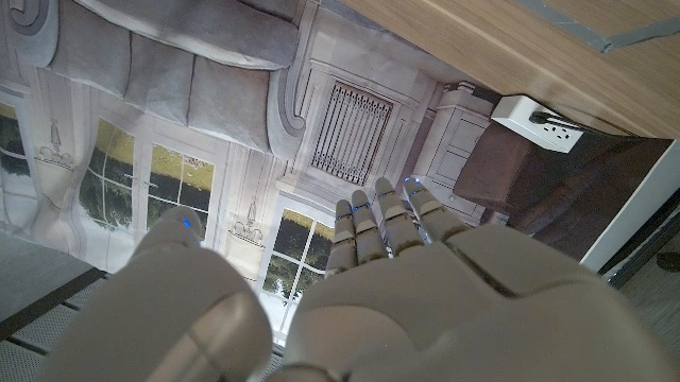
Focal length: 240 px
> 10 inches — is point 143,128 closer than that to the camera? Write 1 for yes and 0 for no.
0
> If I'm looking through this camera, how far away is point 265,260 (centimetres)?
approximately 65.8 centimetres
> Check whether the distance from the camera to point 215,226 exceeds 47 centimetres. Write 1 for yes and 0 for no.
1
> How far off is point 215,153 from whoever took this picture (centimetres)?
approximately 57.7 centimetres
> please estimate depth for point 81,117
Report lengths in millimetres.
approximately 615 millimetres
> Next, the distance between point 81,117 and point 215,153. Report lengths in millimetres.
approximately 380 millimetres
